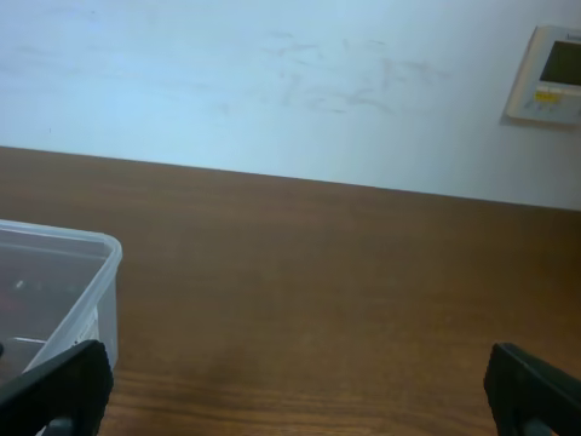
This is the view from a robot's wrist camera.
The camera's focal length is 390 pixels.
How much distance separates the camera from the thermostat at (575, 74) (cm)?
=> around 54.5 centimeters
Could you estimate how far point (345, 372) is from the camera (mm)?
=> around 310 millimeters
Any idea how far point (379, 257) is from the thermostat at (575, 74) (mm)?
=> around 398 millimeters
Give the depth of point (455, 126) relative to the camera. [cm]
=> around 59.1 centimeters
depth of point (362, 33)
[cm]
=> around 53.2 centimeters
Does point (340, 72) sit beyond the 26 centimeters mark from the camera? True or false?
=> true
